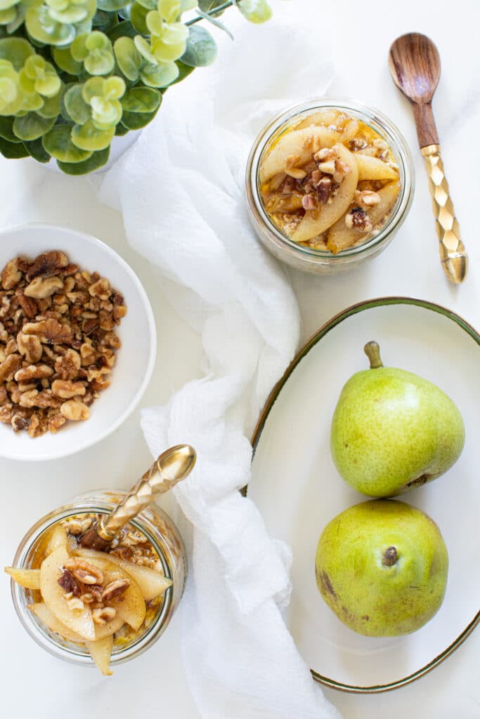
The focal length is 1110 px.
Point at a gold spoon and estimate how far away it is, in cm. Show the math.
Pixel: (421, 90)
Opposite edges: (408, 34), (457, 282)
Apparent span = sqrt((457 - 408)^2 + (282 - 34)^2) = 253 px
Actual span ≈ 13.5 cm
Distance = focal length * actual span / apparent span = 1110 * 13.5 / 253 = 59.2 cm
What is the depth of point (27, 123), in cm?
47.6
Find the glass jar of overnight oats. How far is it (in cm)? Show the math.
Pixel: (98, 583)
Opposite edges: (17, 611), (184, 551)
Apparent span = sqrt((184 - 17)^2 + (611 - 551)^2) = 177 px
Actual span ≈ 9.0 cm
Distance = focal length * actual span / apparent span = 1110 * 9.0 / 177 = 56.4 cm
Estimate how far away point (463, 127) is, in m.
0.597
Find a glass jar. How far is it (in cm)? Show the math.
Pixel: (144, 526)
Opposite edges: (23, 625), (177, 531)
Apparent span = sqrt((177 - 23)^2 + (625 - 531)^2) = 180 px
Actual span ≈ 9.2 cm
Distance = focal length * actual span / apparent span = 1110 * 9.2 / 180 = 56.7 cm
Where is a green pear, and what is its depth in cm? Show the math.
Pixel: (393, 430)
Opposite edges: (358, 371), (425, 481)
Apparent span = sqrt((425 - 358)^2 + (481 - 371)^2) = 129 px
Actual span ≈ 6.4 cm
Distance = focal length * actual span / apparent span = 1110 * 6.4 / 129 = 55.1 cm
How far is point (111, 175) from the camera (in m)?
0.576
